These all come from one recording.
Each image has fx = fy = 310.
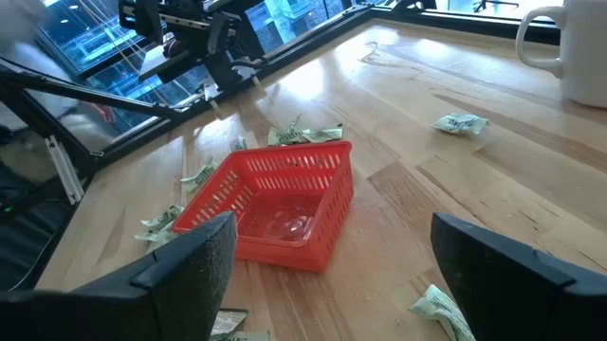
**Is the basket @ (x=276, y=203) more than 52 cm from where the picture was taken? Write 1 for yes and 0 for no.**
0

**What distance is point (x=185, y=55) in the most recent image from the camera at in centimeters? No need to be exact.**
56

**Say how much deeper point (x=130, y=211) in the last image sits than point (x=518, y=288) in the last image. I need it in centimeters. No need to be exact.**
42

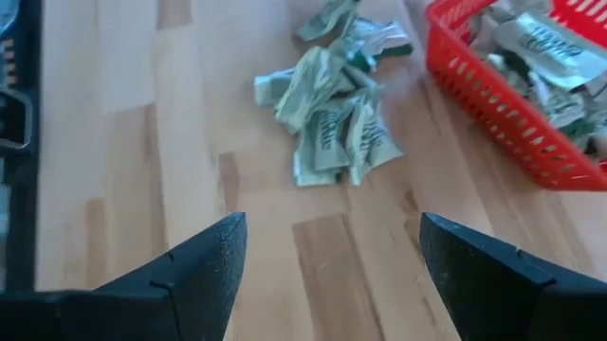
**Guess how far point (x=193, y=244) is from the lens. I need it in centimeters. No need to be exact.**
8

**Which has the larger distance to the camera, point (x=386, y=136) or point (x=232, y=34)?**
point (x=232, y=34)

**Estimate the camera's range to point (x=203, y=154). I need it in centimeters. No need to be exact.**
24

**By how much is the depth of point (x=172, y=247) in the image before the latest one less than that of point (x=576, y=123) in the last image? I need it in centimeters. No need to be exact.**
12

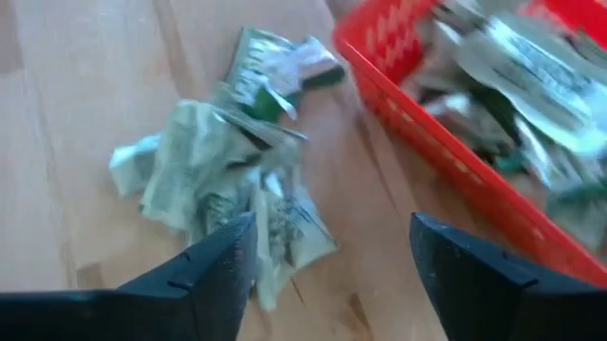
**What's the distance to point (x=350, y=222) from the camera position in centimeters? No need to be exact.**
16

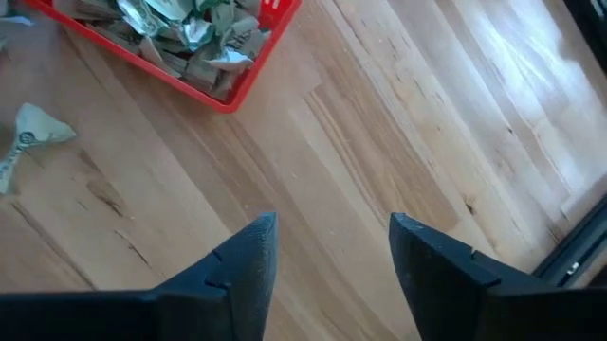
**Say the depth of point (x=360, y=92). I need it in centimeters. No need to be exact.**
26

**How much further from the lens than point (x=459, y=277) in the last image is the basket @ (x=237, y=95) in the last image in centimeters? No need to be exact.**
12

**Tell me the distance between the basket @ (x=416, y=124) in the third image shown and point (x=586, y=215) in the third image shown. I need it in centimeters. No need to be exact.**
8

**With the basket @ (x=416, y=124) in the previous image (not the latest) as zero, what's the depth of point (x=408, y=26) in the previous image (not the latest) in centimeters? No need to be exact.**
3

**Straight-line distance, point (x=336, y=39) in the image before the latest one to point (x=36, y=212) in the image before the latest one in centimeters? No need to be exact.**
19

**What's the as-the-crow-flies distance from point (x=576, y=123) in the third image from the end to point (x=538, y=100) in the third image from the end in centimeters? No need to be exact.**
4

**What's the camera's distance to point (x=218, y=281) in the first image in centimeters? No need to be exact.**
9

